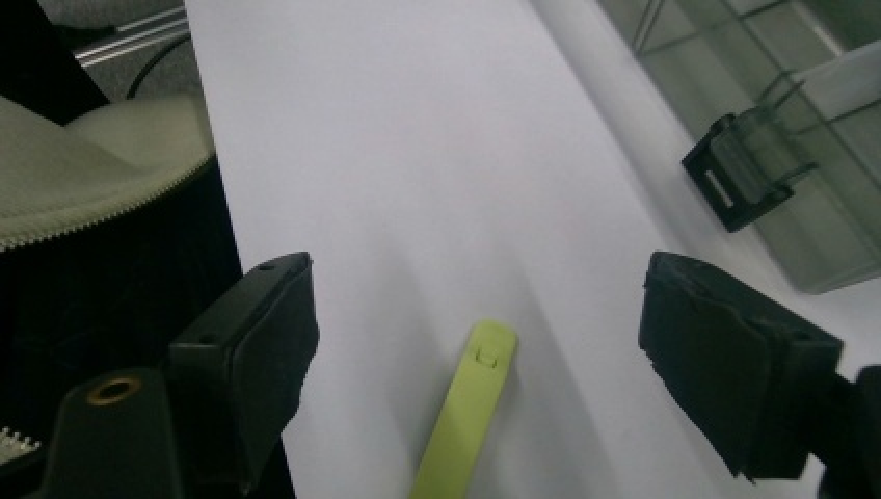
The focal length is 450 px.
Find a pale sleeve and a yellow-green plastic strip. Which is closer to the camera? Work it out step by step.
Pale sleeve: at (92, 165), depth ~ 19.7 cm
Yellow-green plastic strip: at (466, 414), depth ~ 11.6 cm
Depths: 11.6 < 19.7
Closer: yellow-green plastic strip
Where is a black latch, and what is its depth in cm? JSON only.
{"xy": [740, 173], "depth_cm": 11.8}
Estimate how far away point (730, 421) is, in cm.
6.9
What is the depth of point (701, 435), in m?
0.122
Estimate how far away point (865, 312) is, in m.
0.128
